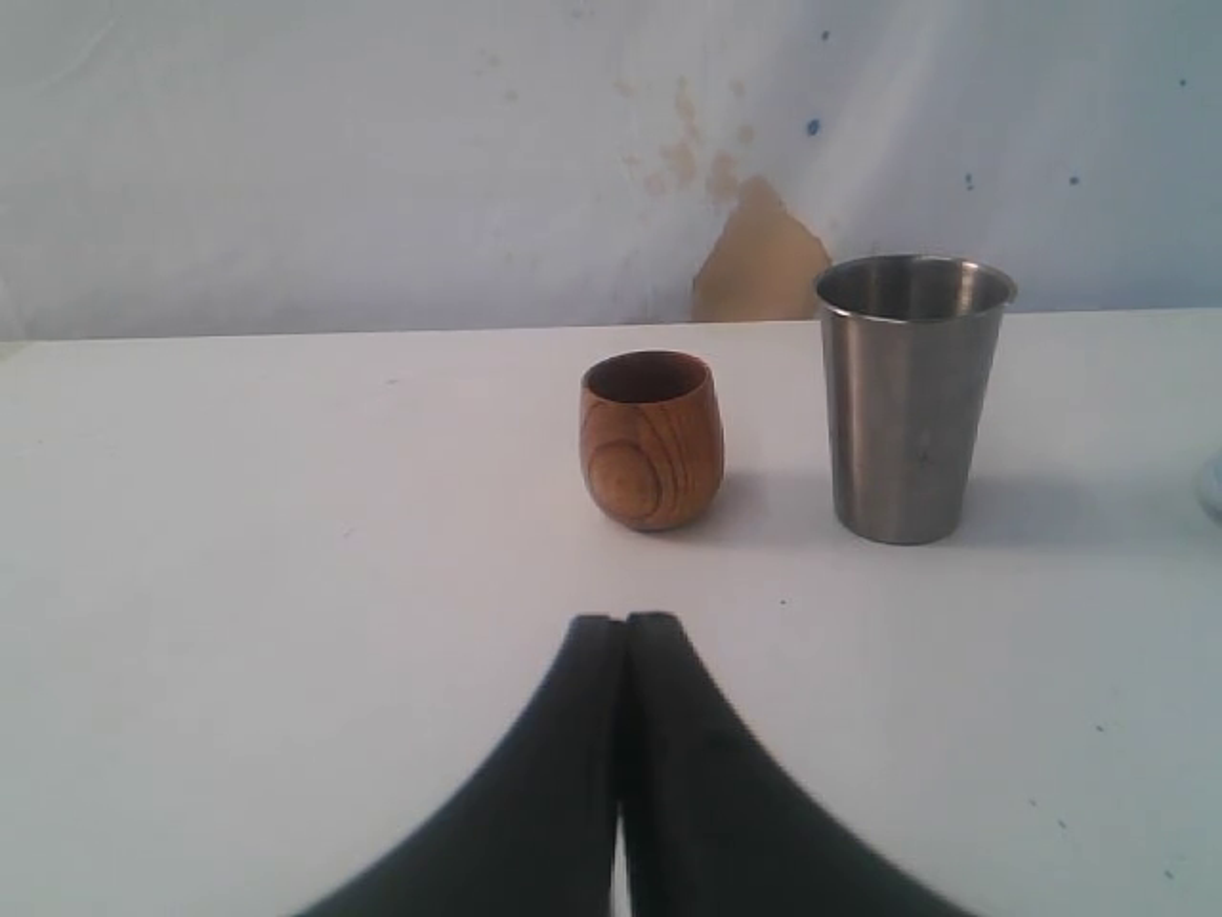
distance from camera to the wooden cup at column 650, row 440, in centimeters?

42.9 centimeters

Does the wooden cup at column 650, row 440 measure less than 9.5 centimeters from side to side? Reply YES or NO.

YES

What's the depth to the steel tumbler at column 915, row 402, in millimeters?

397 millimeters

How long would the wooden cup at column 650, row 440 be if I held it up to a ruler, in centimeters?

9.7 centimeters

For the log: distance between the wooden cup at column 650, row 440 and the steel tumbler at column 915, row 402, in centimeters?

11.6 centimeters

